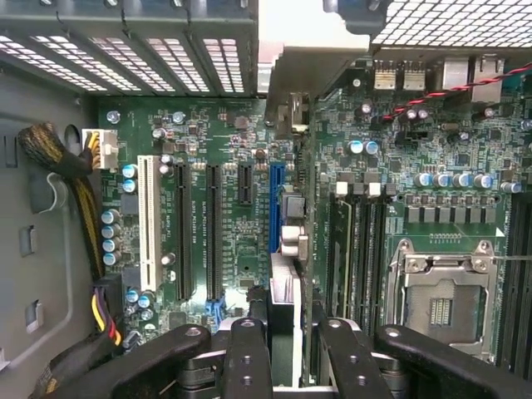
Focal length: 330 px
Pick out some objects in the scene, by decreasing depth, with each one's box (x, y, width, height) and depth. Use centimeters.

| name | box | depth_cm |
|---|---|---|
| metal CPU socket | [386, 239, 112, 121] | 22.3 |
| green computer motherboard | [99, 86, 433, 276] | 21.9 |
| red twisted wire | [383, 62, 149, 59] | 18.7 |
| black cable bundle | [30, 334, 86, 65] | 16.0 |
| black cable bundle | [18, 123, 87, 158] | 14.3 |

